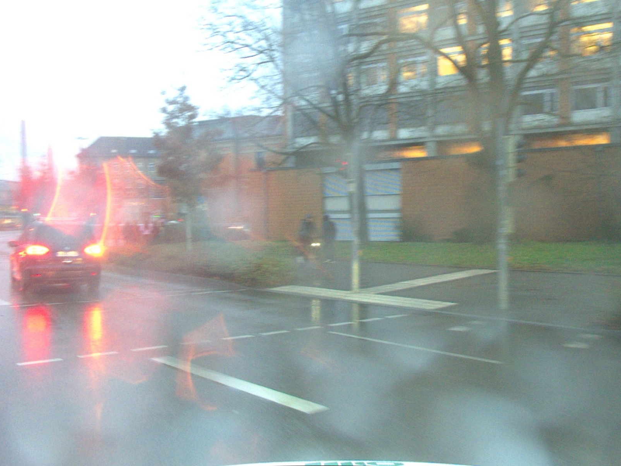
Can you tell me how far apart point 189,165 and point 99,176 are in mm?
10610

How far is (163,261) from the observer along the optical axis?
22356mm

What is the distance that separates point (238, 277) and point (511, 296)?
7933 mm

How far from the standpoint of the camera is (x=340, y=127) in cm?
2356

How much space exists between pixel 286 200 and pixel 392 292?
28.7 metres

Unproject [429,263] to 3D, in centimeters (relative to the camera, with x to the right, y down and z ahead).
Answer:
(391, 96, 2055)

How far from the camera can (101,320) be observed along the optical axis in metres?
15.5

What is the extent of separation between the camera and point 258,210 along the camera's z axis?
45.0 meters

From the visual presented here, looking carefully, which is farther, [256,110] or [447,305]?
[256,110]

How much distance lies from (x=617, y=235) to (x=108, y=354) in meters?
25.6

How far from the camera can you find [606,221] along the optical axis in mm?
29412

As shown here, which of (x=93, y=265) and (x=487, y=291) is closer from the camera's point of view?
(x=487, y=291)

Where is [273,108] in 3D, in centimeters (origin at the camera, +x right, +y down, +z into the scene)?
(-152, -483, 2557)

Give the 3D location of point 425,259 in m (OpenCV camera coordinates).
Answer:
(4.00, 0.88, 21.70)

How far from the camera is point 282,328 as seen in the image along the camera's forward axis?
10174mm

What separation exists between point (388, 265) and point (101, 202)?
16499mm

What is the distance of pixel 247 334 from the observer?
9.49 m

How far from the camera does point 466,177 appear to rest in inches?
1408

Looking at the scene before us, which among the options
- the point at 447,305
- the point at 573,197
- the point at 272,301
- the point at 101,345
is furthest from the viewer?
the point at 573,197

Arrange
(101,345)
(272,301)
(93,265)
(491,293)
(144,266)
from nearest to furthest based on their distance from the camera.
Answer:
(101,345) → (491,293) → (93,265) → (272,301) → (144,266)

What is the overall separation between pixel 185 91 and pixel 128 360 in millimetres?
15555

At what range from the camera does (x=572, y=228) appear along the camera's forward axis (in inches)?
1261

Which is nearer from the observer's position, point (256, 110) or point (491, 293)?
point (491, 293)
